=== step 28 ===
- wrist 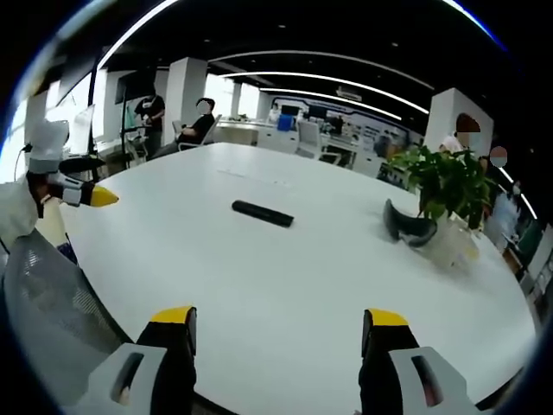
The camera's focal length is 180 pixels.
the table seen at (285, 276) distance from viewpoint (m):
0.283
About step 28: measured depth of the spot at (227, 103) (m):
4.129
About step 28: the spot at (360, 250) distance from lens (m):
0.363
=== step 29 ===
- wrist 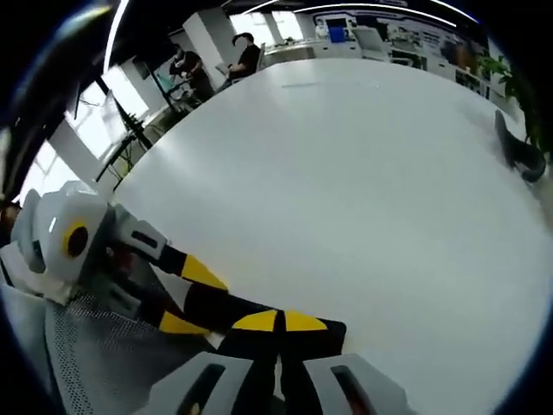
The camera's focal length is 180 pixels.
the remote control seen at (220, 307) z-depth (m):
0.150
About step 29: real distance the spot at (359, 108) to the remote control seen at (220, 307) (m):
0.386
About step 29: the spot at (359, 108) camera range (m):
0.277
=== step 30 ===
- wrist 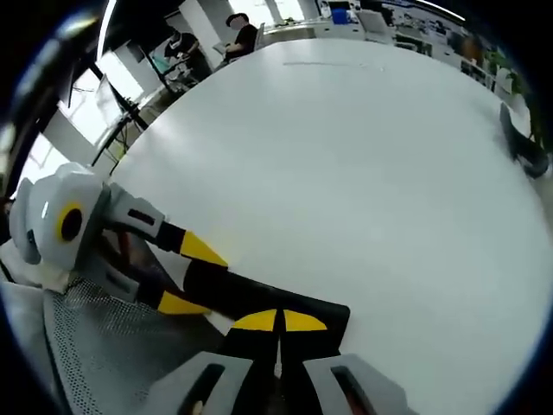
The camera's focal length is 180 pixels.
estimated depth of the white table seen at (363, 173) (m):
0.172
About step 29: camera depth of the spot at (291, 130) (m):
0.285
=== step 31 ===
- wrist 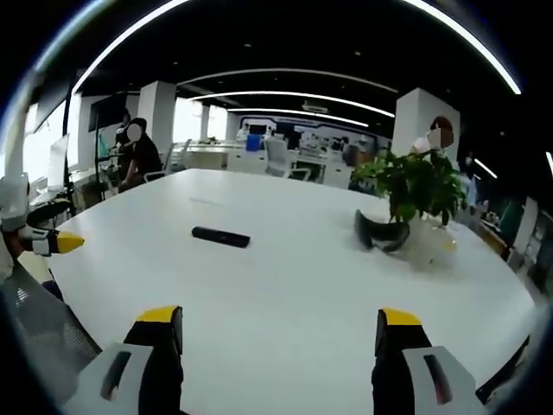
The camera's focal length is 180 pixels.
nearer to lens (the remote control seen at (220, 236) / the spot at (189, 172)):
remote control seen at (220, 236)
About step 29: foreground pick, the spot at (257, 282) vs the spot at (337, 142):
spot at (257, 282)
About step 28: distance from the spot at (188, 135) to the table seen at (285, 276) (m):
2.143
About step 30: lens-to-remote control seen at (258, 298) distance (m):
0.137
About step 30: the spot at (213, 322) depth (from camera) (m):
0.146
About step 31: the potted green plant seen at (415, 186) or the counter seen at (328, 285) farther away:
potted green plant
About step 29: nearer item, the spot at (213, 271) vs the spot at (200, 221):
spot at (213, 271)
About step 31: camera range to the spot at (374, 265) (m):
0.385
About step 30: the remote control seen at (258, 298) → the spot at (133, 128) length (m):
2.340
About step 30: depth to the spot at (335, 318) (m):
0.113
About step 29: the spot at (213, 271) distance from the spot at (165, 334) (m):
0.096
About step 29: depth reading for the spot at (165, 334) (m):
0.143
